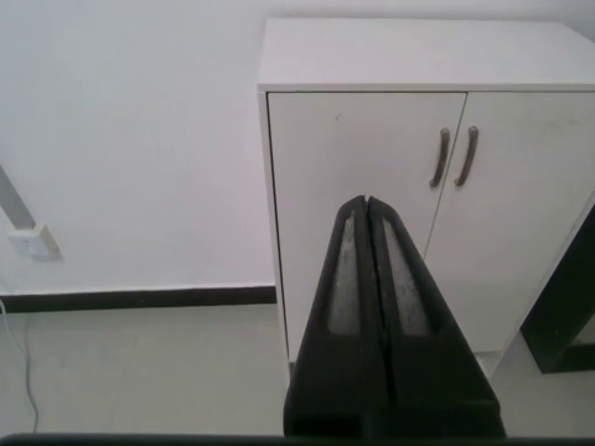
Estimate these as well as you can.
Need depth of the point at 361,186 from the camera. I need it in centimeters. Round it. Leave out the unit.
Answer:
56
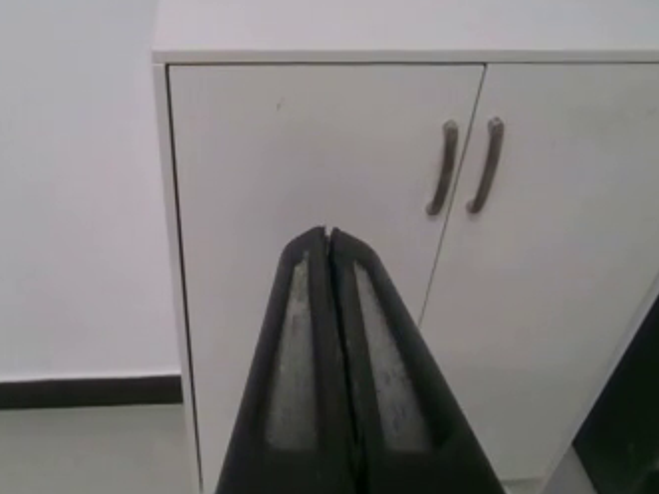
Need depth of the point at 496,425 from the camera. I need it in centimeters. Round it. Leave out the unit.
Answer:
84
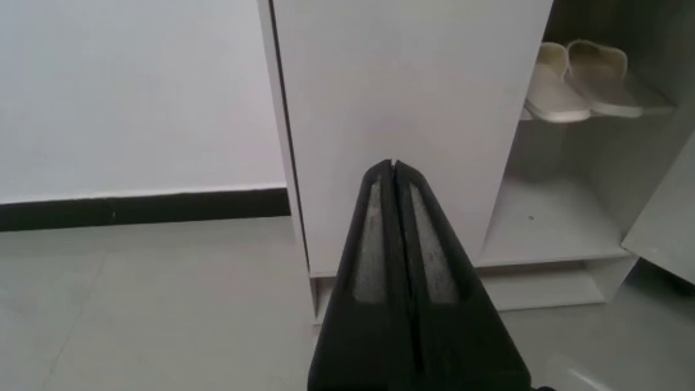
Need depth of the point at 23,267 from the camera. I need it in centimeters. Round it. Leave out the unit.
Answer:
79
